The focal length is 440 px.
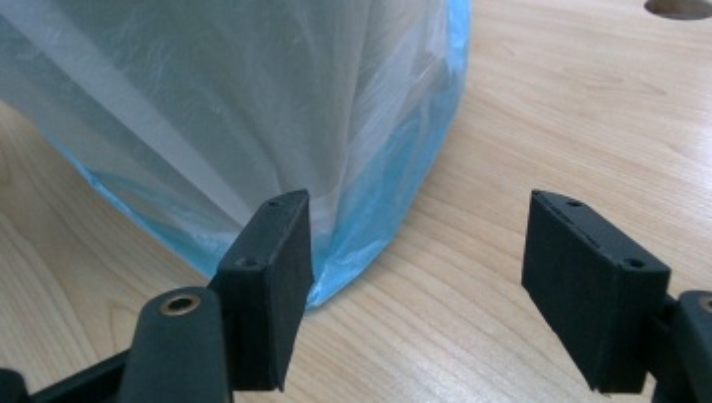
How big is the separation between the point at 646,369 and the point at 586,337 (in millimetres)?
10

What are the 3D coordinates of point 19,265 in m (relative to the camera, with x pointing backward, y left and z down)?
(-0.218, 0.162, 0.031)

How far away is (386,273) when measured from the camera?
18.4 centimetres

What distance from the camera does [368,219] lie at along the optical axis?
0.609ft

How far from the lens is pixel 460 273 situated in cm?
17.8

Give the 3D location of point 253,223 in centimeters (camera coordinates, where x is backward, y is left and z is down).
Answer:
(-8.7, 2.0, 0.4)

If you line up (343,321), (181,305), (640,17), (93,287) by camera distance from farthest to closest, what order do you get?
(640,17) → (93,287) → (343,321) → (181,305)

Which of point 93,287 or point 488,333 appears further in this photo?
point 93,287

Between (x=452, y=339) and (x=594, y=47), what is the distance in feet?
0.81

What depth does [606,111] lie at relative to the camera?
0.24m

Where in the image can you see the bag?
[205, 79]

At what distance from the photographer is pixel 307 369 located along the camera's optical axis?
0.16 metres

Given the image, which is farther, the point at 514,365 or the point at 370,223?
the point at 370,223

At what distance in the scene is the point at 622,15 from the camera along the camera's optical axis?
0.32 meters

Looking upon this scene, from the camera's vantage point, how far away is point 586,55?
0.948ft

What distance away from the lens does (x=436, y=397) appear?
0.14m

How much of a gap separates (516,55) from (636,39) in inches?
3.40

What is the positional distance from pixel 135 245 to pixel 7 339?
2.33 inches
